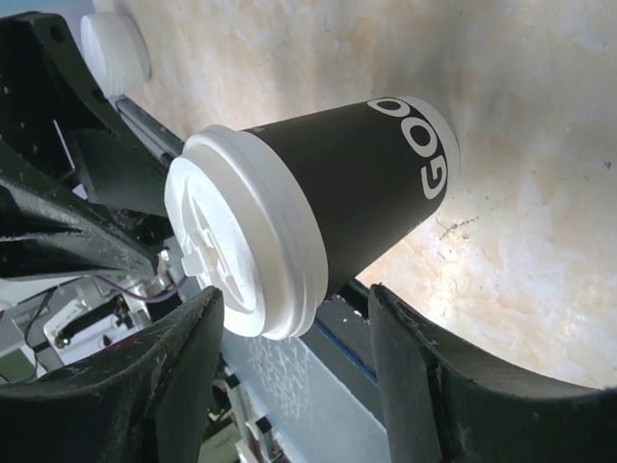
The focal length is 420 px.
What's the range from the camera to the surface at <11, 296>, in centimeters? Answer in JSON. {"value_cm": 43.9}
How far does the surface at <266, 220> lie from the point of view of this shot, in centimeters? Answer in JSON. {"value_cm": 13.3}
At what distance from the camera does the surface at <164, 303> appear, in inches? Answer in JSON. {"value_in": 38.3}
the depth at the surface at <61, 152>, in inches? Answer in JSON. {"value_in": 8.9}
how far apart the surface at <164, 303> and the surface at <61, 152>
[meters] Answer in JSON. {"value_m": 0.802}
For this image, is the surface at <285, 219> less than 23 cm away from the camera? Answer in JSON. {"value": true}
